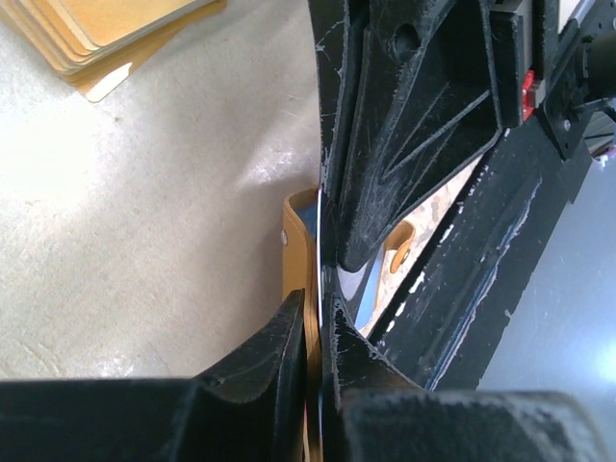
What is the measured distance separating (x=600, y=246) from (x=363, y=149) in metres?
0.43

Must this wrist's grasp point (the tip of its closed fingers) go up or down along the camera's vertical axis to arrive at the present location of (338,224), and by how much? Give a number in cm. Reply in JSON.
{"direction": "up", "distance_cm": 2.8}

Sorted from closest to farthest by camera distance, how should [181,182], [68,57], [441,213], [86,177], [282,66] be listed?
[68,57]
[86,177]
[181,182]
[282,66]
[441,213]

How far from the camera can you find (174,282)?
0.20 m

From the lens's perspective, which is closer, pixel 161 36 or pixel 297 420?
pixel 297 420

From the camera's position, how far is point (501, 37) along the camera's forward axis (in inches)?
4.74

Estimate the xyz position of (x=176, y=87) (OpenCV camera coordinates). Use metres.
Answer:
(-0.060, -0.066, 0.195)

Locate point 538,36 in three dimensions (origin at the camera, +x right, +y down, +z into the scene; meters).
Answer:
(0.074, -0.062, 0.126)

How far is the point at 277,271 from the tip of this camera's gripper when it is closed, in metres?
0.08

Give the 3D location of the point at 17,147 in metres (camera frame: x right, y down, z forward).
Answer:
(-0.110, -0.032, 0.165)

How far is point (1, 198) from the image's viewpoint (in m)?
0.16

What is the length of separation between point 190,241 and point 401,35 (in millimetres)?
134

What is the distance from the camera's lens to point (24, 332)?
0.17 metres

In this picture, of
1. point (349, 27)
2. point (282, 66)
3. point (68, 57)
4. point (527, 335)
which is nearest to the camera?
point (349, 27)

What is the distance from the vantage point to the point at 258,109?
0.22m

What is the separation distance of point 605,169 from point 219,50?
17.23 inches

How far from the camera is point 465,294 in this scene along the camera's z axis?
30.9 cm

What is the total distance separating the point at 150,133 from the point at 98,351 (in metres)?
0.10

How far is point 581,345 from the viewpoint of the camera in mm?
415

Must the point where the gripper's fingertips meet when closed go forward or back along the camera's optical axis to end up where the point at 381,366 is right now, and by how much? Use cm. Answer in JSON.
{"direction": "back", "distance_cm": 6.7}

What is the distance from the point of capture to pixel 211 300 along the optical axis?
0.21 meters

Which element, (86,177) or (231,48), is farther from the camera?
(231,48)

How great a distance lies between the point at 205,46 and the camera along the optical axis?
201mm

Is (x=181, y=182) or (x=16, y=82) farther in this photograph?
(x=181, y=182)

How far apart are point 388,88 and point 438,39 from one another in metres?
0.03

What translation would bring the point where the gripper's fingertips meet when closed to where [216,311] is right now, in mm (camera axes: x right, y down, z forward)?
(-49, 14, 61)

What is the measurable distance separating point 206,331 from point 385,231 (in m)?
0.11
